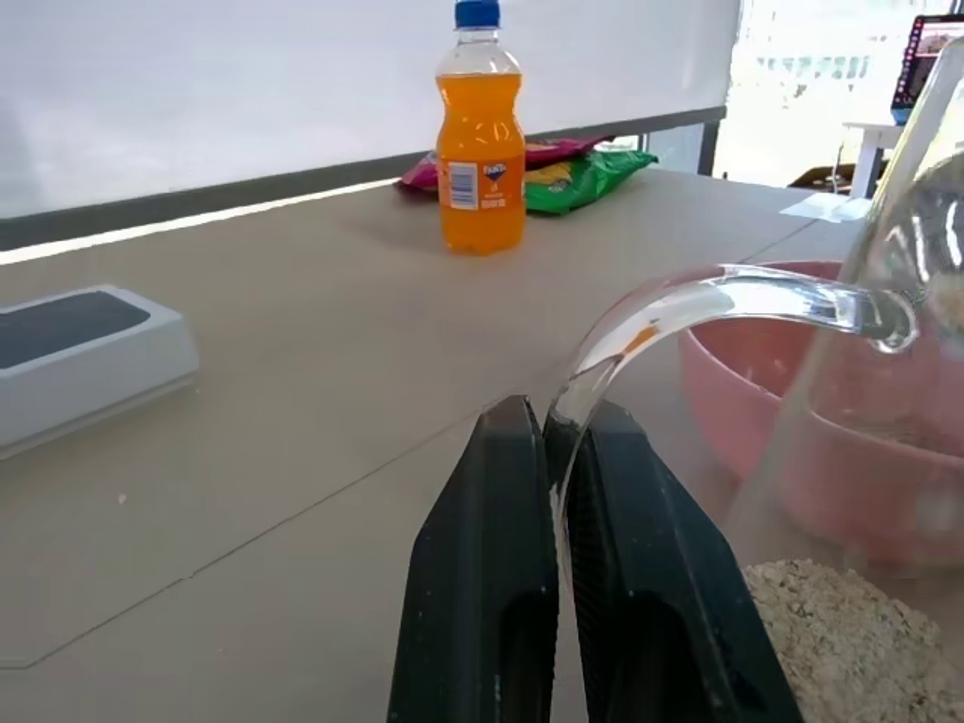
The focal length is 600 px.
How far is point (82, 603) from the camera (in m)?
0.168
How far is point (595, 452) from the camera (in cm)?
7.5
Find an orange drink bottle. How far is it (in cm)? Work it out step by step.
Location: (482, 133)
Endpoints: (442, 127), (520, 127)
Size in pixels = 520 - 442 = 78 px
Physical size ≈ 5.5 cm
Depth = focal length · physical size / size in pixels = 600 · 5.5 / 78 = 42.3 cm
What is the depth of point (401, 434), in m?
0.240
